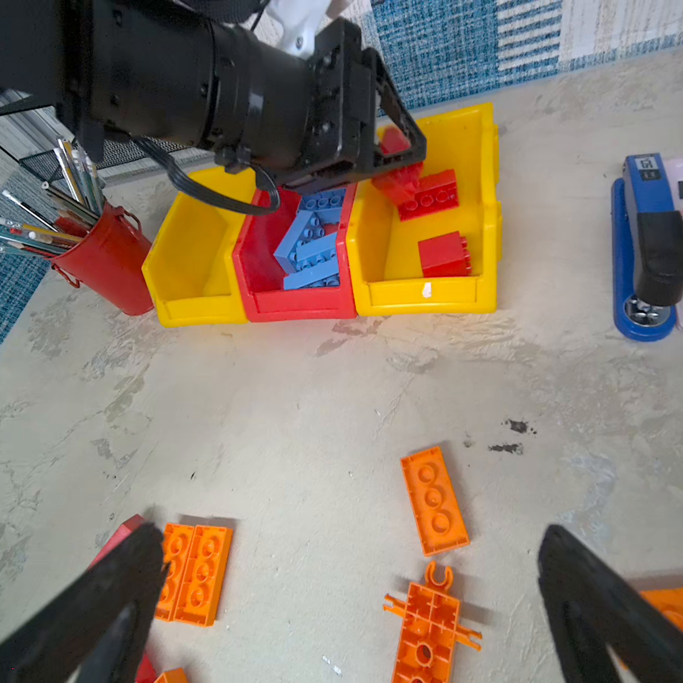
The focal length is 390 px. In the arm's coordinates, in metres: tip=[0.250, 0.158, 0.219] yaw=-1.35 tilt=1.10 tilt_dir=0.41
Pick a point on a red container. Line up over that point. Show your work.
Red container: at (271, 304)
Going straight down, the gripper lands at: (452, 590)
Error right in the picture ≈ -0.137 m
Error up in the picture ≈ 0.229 m
Picture right, in the arm's axes = (cos(yaw), sin(yaw)) = (cos(-1.35), sin(-1.35)) = (0.219, -0.976)
Picture up, in the arm's axes = (-sin(yaw), cos(yaw)) = (0.976, 0.219)
Move = error right · picture right + error up · picture up = -0.137 · (0.219, -0.976) + 0.229 · (0.976, 0.219) = (0.194, 0.184) m
Target = tip + move = (0.250, 0.158) + (0.194, 0.184) = (0.444, 0.342) m
Length of the move = √(0.194² + 0.184²) = 0.267 m
Lined up to begin with (within 0.02 m)? 0.267 ≥ 0.02, so no
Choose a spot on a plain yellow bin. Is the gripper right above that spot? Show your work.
Plain yellow bin: at (393, 290)
Going straight down, the gripper lands at: (452, 590)
Error right in the picture ≈ -0.014 m
Error up in the picture ≈ 0.206 m
Picture right, in the arm's axes = (cos(yaw), sin(yaw)) = (cos(-1.35), sin(-1.35)) = (0.219, -0.976)
Picture up, in the arm's axes = (-sin(yaw), cos(yaw)) = (0.976, 0.219)
Move = error right · picture right + error up · picture up = -0.014 · (0.219, -0.976) + 0.206 · (0.976, 0.219) = (0.198, 0.059) m
Target = tip + move = (0.250, 0.158) + (0.198, 0.059) = (0.448, 0.217) m
Length of the move = √(0.198² + 0.059²) = 0.207 m
Lined up (within 0.02 m)? 0.207 ≥ 0.02, so no
